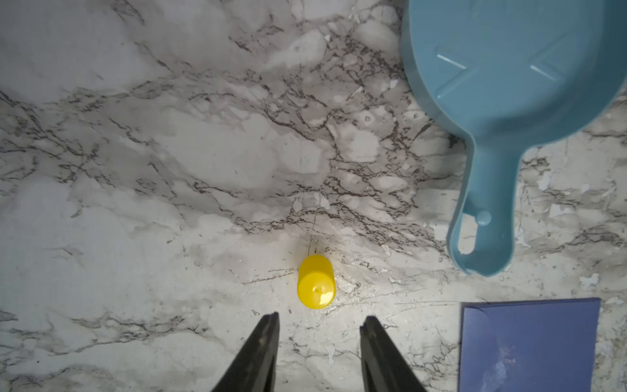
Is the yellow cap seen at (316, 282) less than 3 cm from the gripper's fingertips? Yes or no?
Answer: no
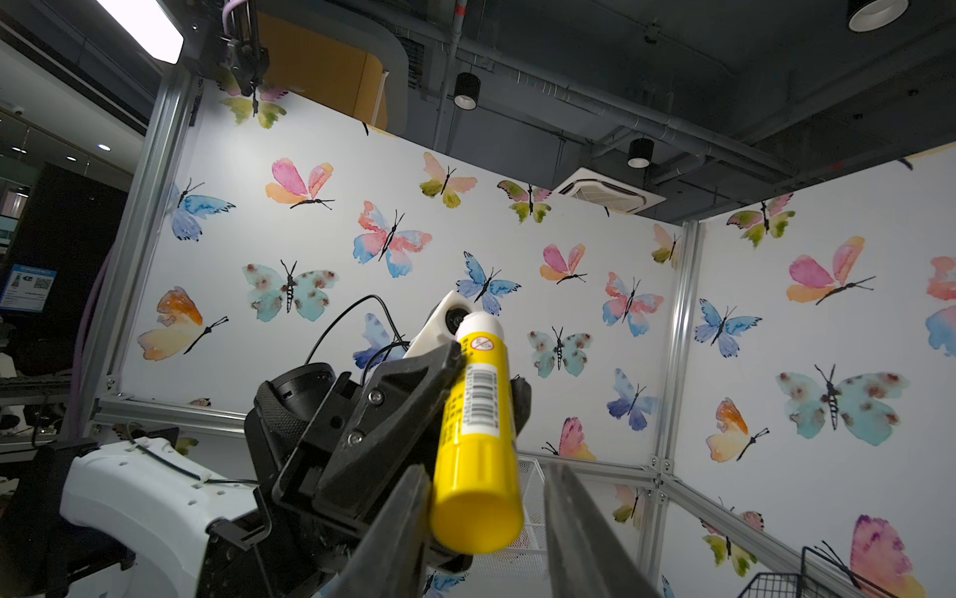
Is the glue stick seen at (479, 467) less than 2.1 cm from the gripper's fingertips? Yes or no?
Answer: yes
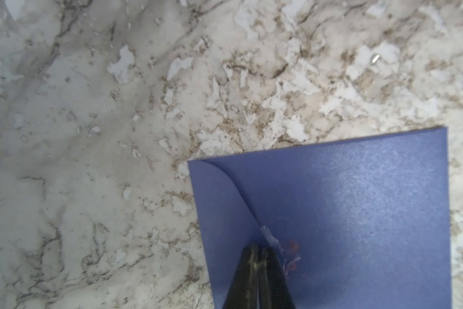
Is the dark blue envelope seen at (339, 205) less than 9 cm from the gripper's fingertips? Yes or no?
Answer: yes
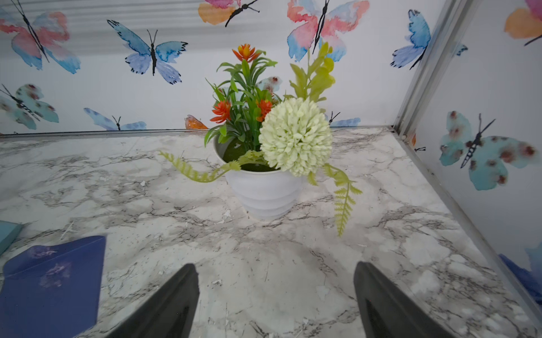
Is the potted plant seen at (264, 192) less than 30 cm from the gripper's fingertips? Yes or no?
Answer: yes
